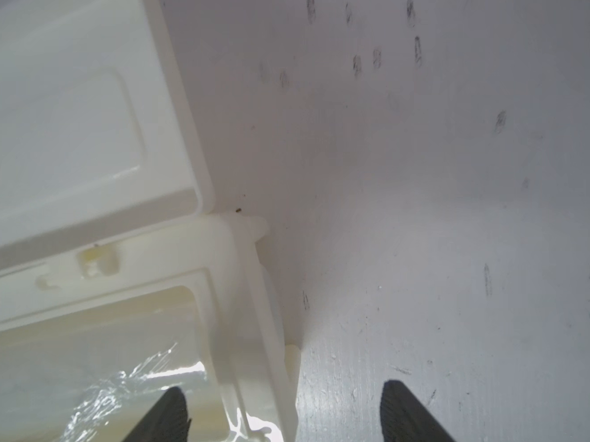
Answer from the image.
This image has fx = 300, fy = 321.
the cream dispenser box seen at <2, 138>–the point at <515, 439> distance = 0.31 meters
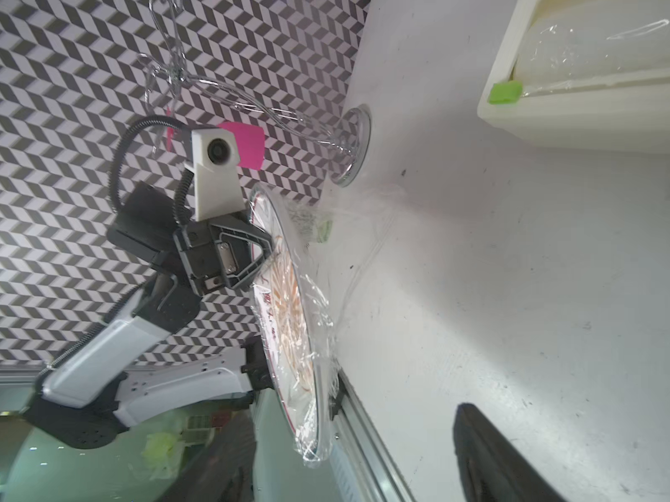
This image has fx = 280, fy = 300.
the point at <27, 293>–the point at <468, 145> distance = 0.83 meters
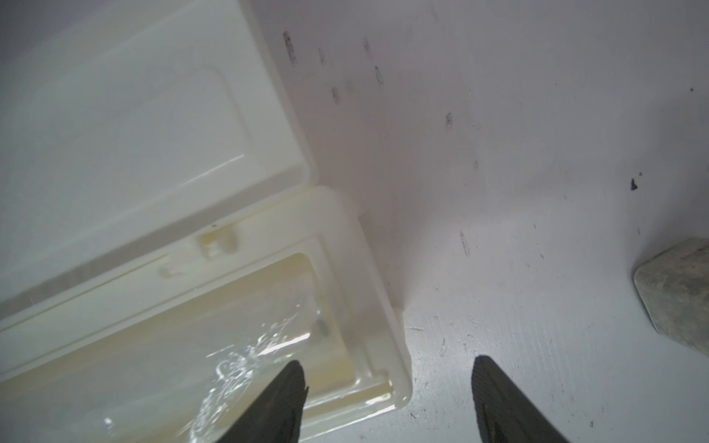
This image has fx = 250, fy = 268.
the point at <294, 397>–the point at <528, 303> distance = 0.17 meters
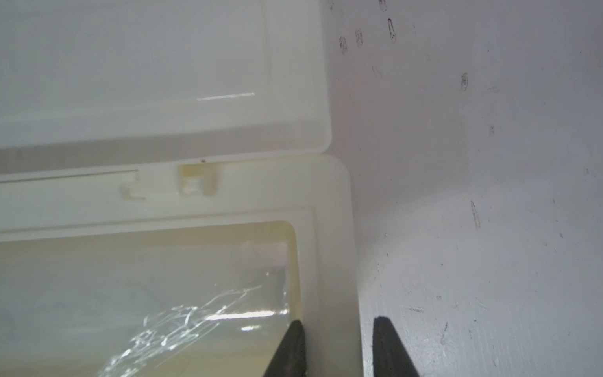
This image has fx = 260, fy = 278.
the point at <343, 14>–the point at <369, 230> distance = 0.12 meters
